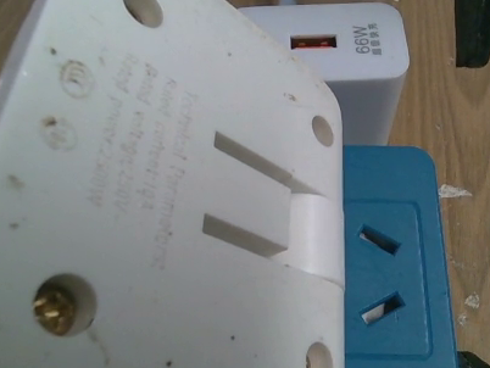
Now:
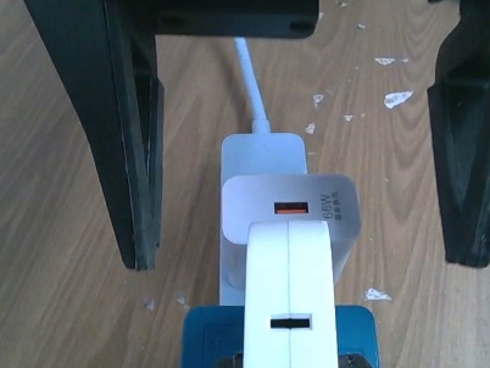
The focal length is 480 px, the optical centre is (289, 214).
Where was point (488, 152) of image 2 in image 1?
moved
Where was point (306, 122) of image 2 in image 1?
hidden
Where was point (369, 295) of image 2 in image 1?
[443, 193]
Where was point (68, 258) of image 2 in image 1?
hidden
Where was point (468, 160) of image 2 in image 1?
moved
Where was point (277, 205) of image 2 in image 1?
[294, 39]
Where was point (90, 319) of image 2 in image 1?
hidden
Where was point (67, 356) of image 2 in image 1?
hidden
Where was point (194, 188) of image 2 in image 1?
hidden
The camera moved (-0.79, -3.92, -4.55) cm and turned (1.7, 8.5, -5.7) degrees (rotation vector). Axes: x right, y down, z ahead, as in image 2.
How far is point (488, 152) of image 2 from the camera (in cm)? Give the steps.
Match in image 1: it moved, so can't triangulate
Depth by eye ~ 11.8 cm
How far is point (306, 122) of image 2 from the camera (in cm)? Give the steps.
Match in image 1: hidden, so can't triangulate
Depth by eye ~ 29.5 cm
